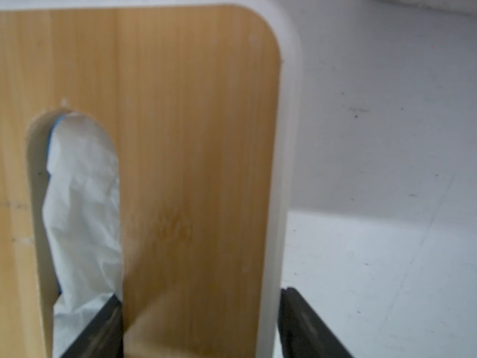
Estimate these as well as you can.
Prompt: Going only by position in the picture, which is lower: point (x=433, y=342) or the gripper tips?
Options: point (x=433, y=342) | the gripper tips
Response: point (x=433, y=342)

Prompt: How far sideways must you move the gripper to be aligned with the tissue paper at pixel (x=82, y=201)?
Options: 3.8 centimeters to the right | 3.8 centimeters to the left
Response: 3.8 centimeters to the left

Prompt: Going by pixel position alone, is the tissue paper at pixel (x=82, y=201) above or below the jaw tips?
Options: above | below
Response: above

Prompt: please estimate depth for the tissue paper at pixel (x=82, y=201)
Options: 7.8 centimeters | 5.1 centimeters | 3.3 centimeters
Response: 7.8 centimeters

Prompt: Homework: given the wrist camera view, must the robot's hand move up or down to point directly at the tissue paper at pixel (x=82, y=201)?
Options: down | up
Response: up

